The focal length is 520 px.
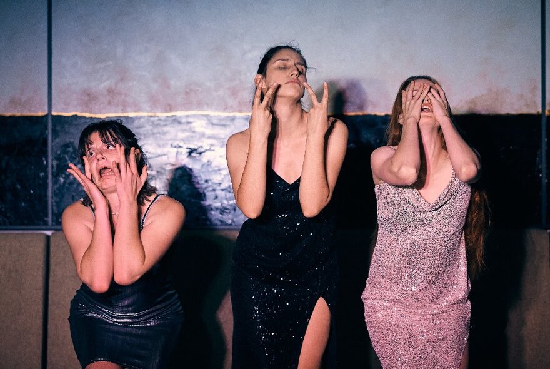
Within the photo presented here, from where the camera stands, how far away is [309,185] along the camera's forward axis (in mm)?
1899

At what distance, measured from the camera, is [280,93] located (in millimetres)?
2059

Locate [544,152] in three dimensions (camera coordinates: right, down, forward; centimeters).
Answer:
(151, -18, 294)

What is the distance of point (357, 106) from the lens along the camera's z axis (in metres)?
2.94

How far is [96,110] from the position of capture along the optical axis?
294 centimetres

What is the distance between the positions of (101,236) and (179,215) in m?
0.31

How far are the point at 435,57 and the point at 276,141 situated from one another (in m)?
1.31

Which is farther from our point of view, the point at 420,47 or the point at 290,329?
the point at 420,47

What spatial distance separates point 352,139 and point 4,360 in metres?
2.14

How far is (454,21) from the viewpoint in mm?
2938

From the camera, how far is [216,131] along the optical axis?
9.66 ft

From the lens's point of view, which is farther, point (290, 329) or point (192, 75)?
point (192, 75)

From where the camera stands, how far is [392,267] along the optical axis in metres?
1.77

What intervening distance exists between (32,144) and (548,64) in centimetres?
293

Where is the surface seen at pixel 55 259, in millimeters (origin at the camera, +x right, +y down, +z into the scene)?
(-1125, 386, 2684)

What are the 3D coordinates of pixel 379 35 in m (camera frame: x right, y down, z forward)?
(0.58, -0.84, 2.94)

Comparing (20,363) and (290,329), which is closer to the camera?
(290,329)

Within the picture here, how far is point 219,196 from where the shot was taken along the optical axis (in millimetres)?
2953

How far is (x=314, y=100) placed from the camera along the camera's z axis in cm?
197

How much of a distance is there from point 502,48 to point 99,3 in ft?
7.51

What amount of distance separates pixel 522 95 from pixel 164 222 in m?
2.12
